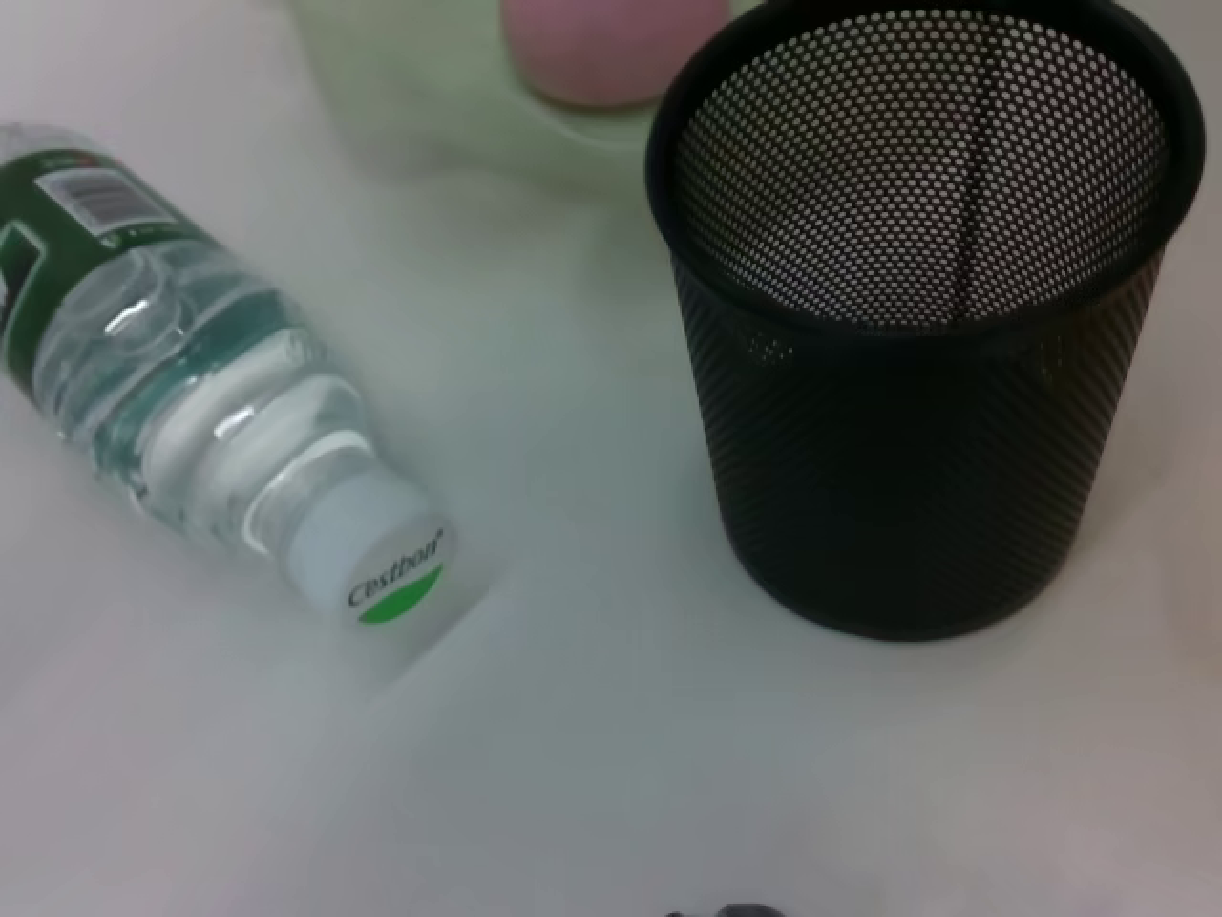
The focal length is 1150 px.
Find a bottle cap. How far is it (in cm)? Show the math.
Location: (371, 549)
Endpoints: (314, 604), (424, 495)
Apparent span = √((424 - 314)² + (604 - 495)²) = 155 px
Physical span ≈ 3.1 cm
Distance = focal length × physical span / apparent span = 1150 × 3.1 / 155 = 23.0 cm
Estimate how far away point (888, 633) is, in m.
0.245
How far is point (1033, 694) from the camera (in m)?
0.238
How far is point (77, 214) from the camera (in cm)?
27.3
